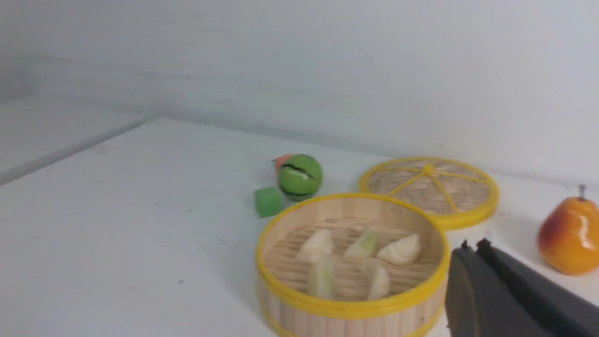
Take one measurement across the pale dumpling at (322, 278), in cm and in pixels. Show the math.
Physical size ~ 3.0 cm
Edges: (307, 278), (334, 278)
Size in the image = 334 - 307 = 27 px
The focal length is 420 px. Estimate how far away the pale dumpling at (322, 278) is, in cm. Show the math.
Distance = focal length * physical size / size in the image = 420 * 3.0 / 27 = 46.7 cm
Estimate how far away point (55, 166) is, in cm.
91.5
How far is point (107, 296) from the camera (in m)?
0.53
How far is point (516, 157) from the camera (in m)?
0.74
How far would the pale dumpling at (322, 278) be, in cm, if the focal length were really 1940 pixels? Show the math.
Distance = focal length * physical size / size in the image = 1940 * 3.0 / 27 = 215.6 cm
